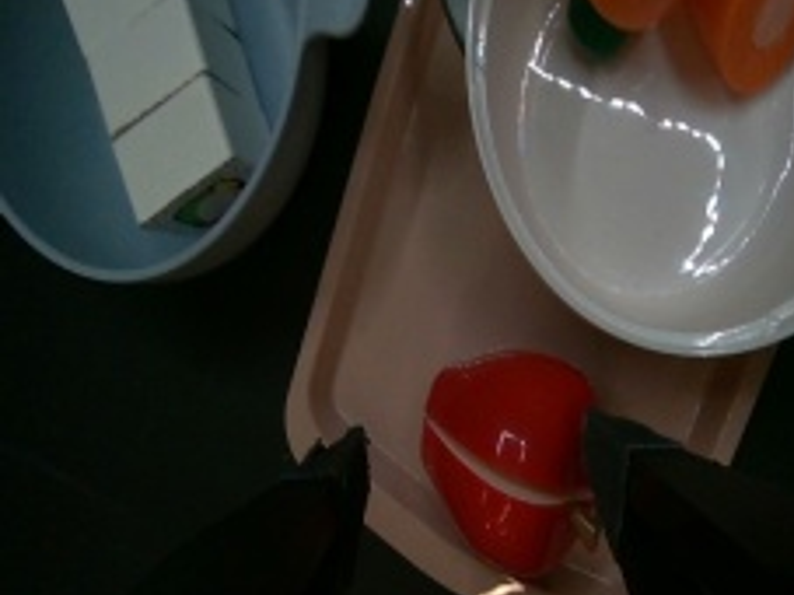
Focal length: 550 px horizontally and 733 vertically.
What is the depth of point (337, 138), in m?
0.231
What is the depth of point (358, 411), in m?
0.237
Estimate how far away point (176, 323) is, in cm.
25.2
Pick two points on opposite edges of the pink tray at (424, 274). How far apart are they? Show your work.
Real span ≈ 16.6 cm
Edges: (341, 222), (751, 410)
Span in the image = √((751 - 341)² + (410 - 222)²) = 451 px
